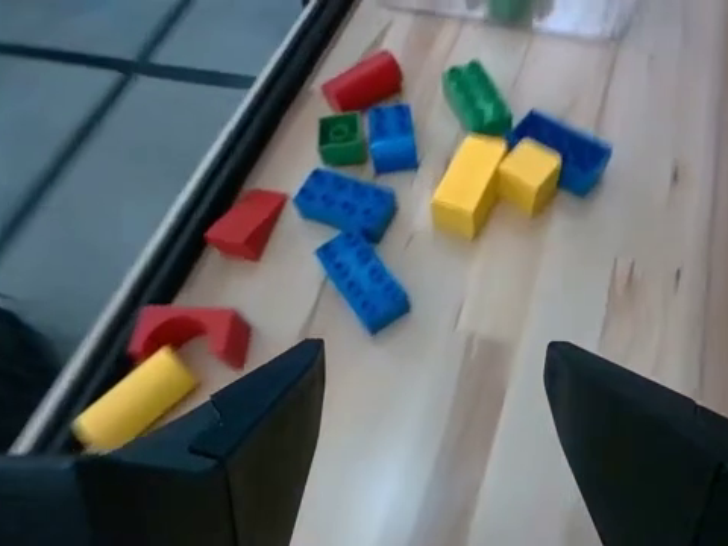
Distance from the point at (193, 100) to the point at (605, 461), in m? 1.941 m.
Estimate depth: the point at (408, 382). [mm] 283 mm.
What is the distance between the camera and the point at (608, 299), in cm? 28.5 cm.
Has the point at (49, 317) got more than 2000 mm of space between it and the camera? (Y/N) N.
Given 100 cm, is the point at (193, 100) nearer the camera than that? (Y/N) N.
